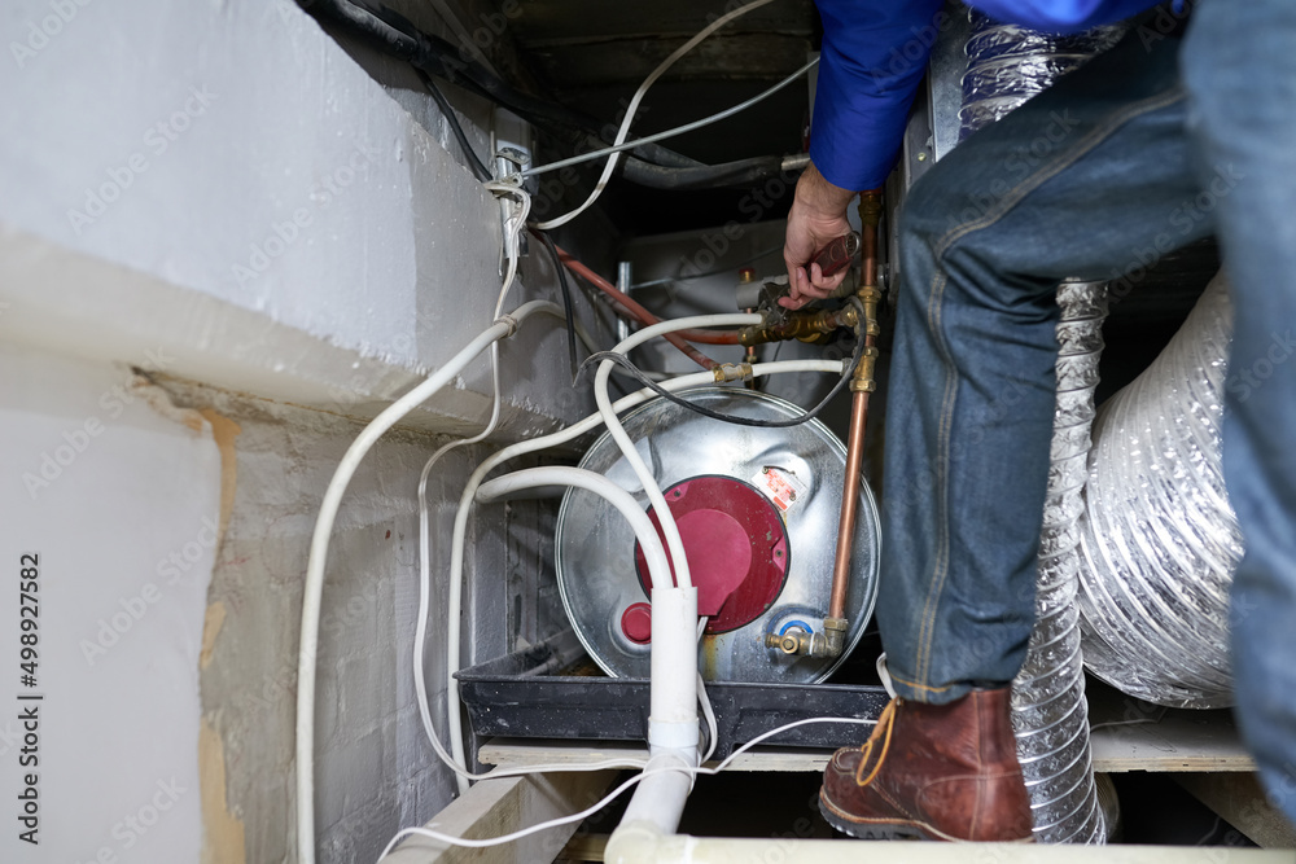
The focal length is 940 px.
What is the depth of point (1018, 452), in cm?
105.9
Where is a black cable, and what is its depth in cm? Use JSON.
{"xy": [716, 413], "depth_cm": 158.6}
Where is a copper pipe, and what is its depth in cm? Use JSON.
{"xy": [856, 403], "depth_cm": 150.3}
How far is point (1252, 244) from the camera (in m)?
0.701
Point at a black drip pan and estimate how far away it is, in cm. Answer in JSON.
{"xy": [626, 704], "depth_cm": 137.9}
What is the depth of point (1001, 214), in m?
1.007
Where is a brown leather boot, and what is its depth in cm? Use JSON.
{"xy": [933, 773], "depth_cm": 107.4}
